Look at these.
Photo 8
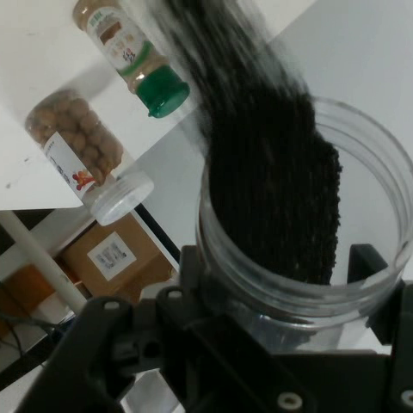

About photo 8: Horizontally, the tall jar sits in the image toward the left.
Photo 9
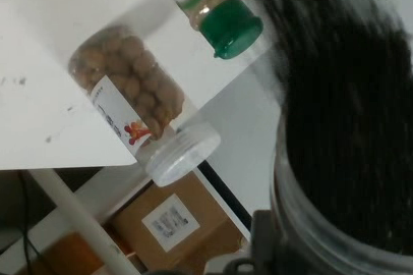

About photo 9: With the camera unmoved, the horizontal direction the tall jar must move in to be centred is right.
